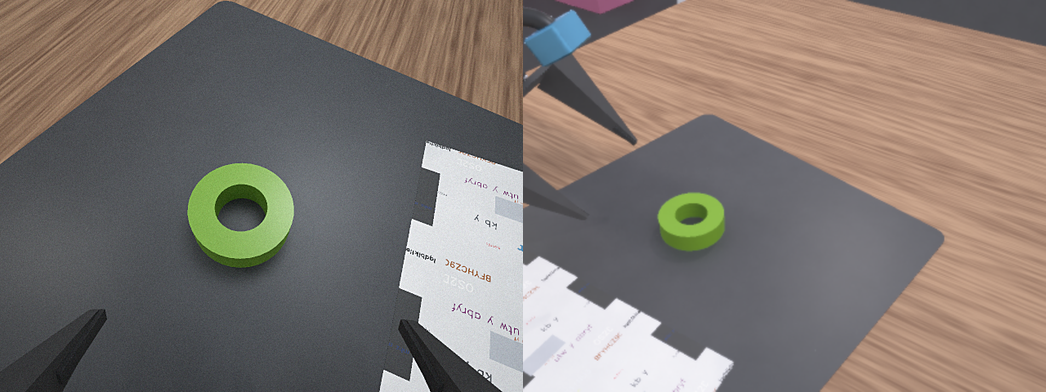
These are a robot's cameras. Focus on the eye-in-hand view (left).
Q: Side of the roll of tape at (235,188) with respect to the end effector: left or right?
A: left
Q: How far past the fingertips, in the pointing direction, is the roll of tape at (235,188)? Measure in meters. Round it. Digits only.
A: 0.09
